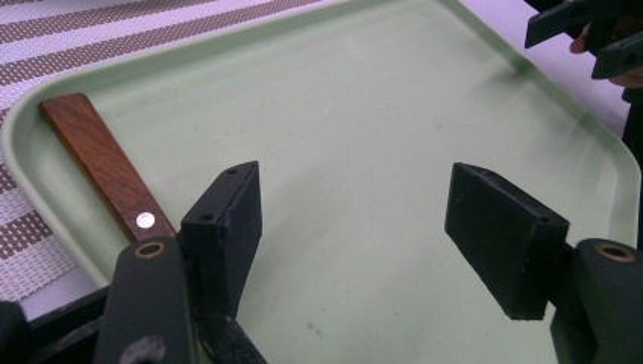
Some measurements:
Operator: Range to the knife at (106, 166)? I need it in m. Round it.
Robot: Roughly 0.12 meters.
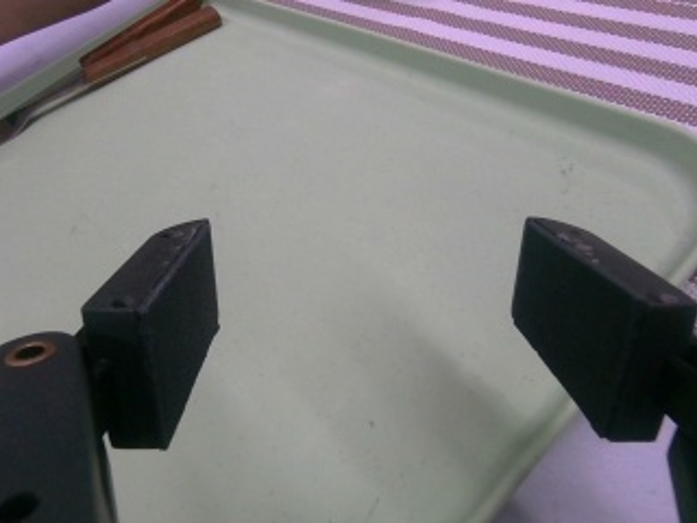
Operator: Range to the green tray at (362, 131)? I need it in m. Round it.
Robot: Roughly 0.22 meters.
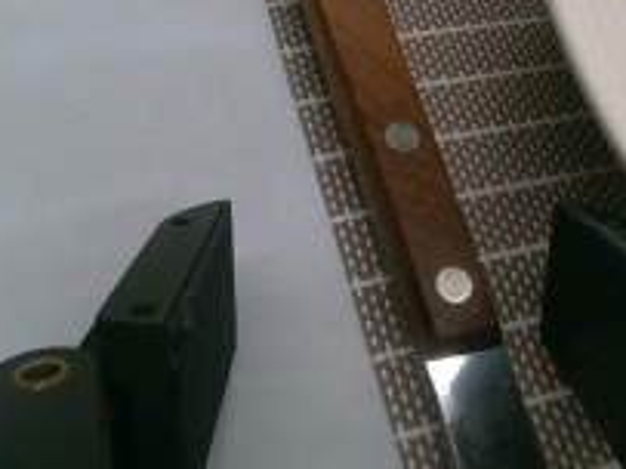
Operator: Range to the wooden handle at (387, 134)? I need it in m. Round it.
Robot: Roughly 0.12 meters.
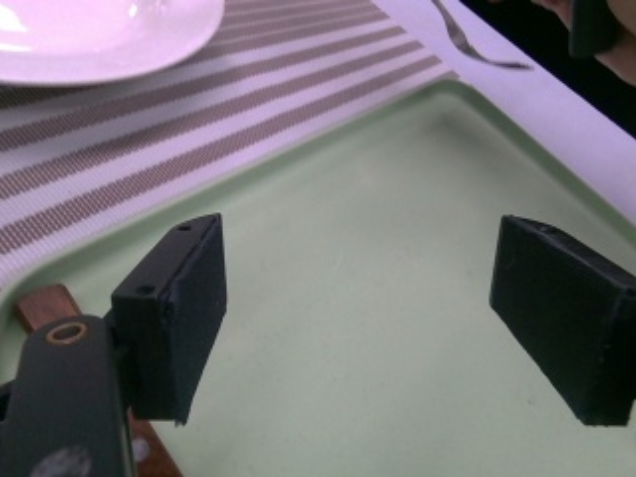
Operator: Range to the wooden-handled knife at (44, 303)? I need it in m. Round it.
Robot: Roughly 0.14 meters.
